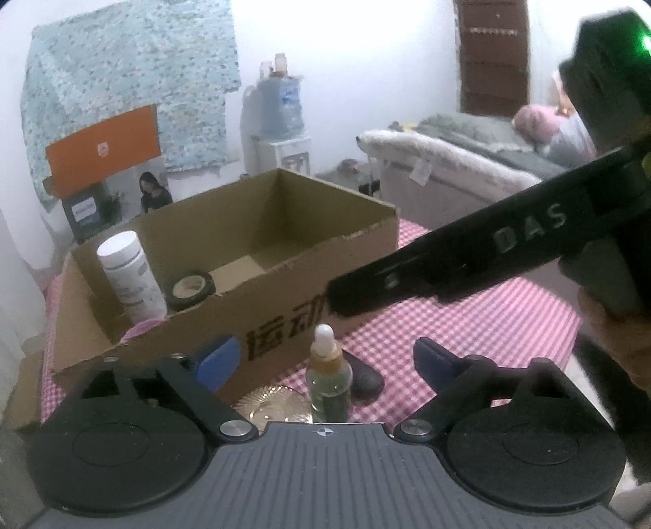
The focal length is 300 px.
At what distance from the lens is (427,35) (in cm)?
203.2

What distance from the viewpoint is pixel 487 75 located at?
218.2 centimetres

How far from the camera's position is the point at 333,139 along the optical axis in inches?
81.48

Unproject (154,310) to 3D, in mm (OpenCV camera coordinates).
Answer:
(-196, 47, 305)

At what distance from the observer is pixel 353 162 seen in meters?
2.198

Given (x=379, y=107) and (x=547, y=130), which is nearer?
(x=547, y=130)

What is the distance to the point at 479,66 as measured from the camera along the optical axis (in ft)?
7.210

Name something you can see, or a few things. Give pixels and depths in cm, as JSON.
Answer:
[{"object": "cardboard box", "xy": [228, 261], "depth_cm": 41.0}, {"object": "checked tablecloth", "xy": [468, 325], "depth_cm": 29.0}]

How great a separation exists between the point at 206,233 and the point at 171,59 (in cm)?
156.8

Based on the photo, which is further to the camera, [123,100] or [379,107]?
[379,107]

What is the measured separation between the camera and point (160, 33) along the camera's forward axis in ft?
3.623

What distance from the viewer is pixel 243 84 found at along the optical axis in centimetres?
154.9

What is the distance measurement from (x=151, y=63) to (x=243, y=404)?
1802mm

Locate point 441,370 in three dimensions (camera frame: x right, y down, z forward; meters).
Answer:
(0.044, 0.039, 0.108)

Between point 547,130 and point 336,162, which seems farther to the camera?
point 336,162

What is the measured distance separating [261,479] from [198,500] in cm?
1.3

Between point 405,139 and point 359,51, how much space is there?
168.1 centimetres

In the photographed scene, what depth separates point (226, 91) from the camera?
1.512 meters
